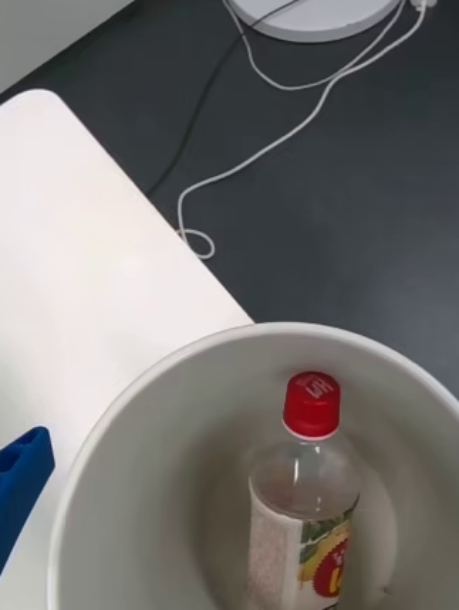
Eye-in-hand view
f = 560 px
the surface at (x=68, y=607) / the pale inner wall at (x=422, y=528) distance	9.1 inches
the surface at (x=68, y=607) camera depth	10.2 inches
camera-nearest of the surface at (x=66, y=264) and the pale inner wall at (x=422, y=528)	The pale inner wall at (x=422, y=528)
